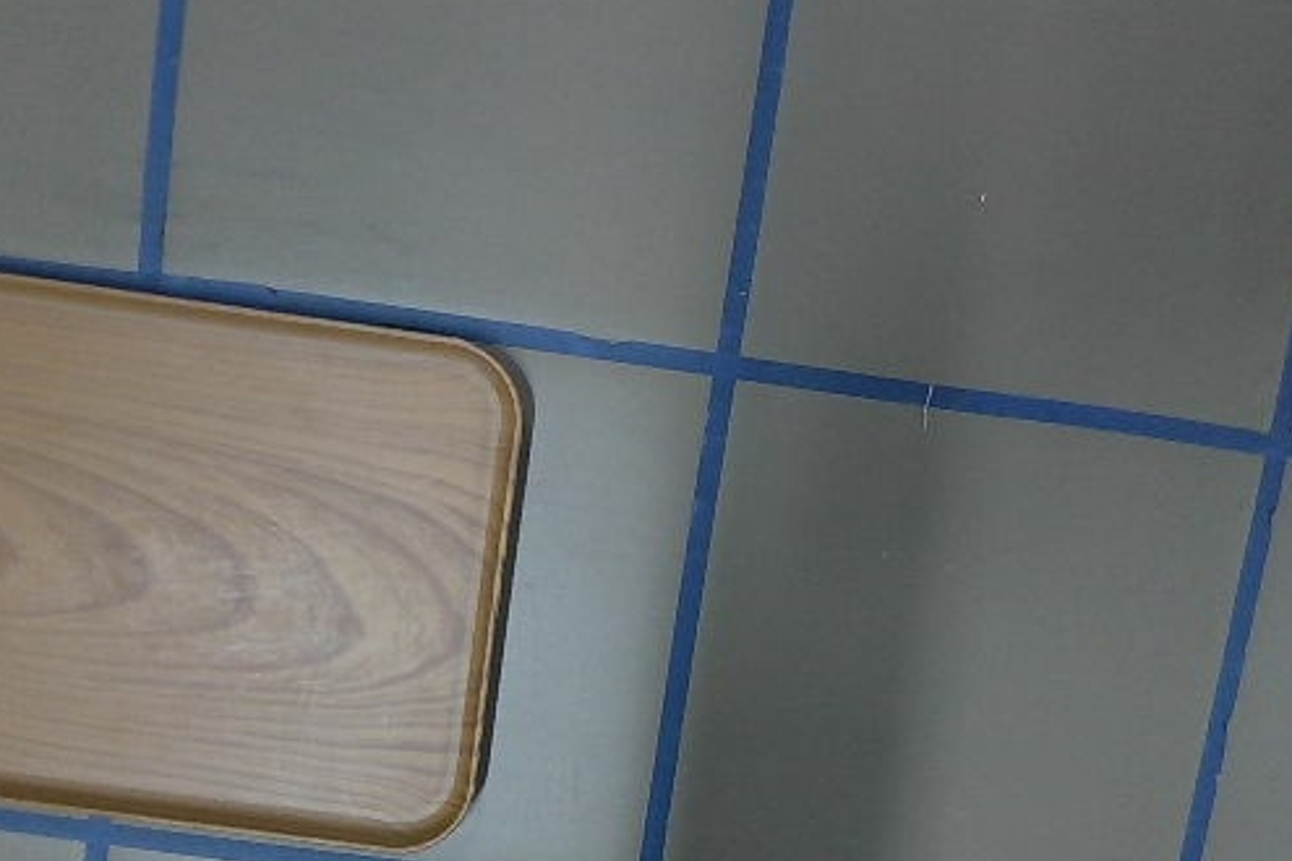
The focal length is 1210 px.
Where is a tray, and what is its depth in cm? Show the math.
Location: (163, 559)
Edges: (112, 814), (177, 301)
Span in the image = √((177 − 112)² + (814 − 301)²) = 517 px
Physical span ≈ 22.3 cm
Distance = focal length × physical span / span in the image = 1210 × 22.3 / 517 = 52.2 cm
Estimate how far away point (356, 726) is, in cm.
52.2
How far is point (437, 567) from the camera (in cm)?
51.4
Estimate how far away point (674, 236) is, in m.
0.502
